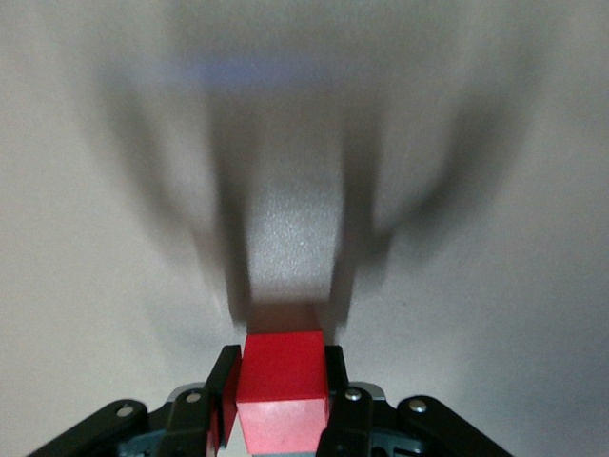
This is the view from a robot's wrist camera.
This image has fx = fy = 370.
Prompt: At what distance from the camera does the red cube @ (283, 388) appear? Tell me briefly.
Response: 13.6 centimetres or so.

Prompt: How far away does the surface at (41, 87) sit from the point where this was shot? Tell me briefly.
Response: About 11.3 centimetres from the camera.

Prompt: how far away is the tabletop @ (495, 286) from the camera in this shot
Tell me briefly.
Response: Depth: 15.7 centimetres.

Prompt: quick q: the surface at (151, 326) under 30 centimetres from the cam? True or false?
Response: true

